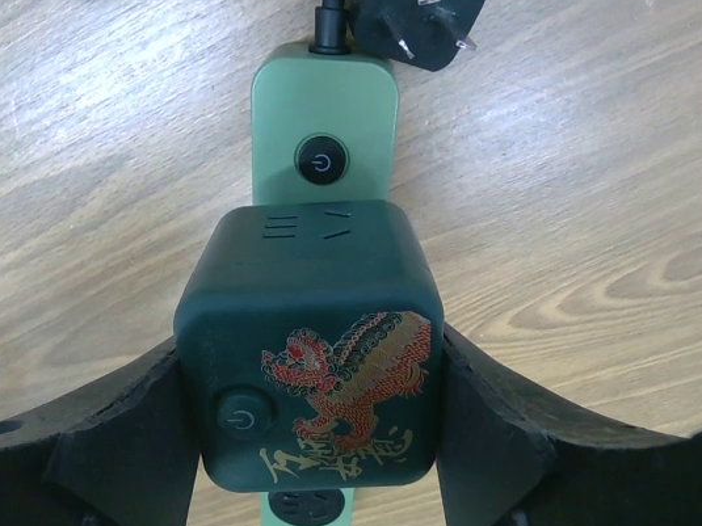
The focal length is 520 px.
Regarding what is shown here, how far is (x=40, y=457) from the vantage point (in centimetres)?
6.2

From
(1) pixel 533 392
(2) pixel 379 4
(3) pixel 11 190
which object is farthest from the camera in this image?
(3) pixel 11 190

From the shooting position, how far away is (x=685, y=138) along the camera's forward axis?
19.0 centimetres

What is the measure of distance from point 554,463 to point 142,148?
180 millimetres

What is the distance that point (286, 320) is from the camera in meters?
0.104

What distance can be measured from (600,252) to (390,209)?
116mm

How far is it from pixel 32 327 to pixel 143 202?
90 mm

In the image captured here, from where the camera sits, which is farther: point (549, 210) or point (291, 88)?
point (549, 210)

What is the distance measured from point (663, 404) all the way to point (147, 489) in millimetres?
248

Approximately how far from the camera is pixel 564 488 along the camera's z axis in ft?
0.192

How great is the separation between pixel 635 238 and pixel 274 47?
158 mm

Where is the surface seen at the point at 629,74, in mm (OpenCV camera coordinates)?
(96, -65, 180)

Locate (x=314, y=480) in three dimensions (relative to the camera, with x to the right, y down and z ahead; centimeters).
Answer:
(-0.9, 5.3, 12.5)

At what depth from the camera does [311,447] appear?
11.9cm

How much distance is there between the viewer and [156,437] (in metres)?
0.102

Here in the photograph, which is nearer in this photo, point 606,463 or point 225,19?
point 606,463

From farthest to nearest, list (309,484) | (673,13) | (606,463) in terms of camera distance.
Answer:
(673,13)
(309,484)
(606,463)

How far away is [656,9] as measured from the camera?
17.0cm

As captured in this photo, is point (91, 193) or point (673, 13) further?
point (91, 193)

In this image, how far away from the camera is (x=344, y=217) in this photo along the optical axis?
139 mm

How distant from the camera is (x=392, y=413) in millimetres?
115

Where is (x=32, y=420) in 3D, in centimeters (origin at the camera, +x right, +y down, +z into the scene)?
(-5.1, 2.5, 8.0)

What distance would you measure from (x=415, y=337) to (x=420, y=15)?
0.322 feet
